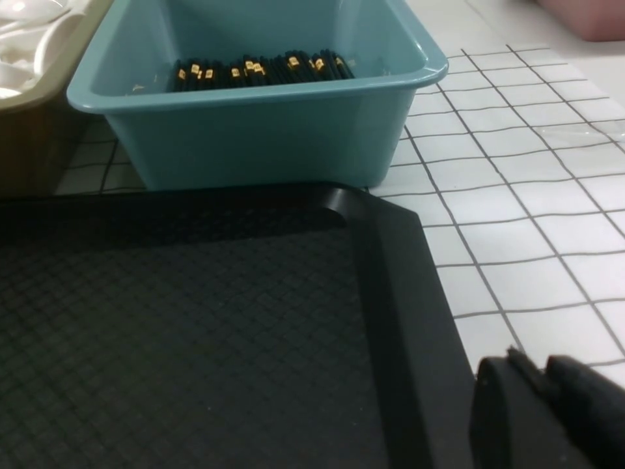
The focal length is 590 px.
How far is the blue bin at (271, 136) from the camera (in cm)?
35.1
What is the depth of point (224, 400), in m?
0.288
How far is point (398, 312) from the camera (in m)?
0.299
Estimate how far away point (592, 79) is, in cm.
57.5
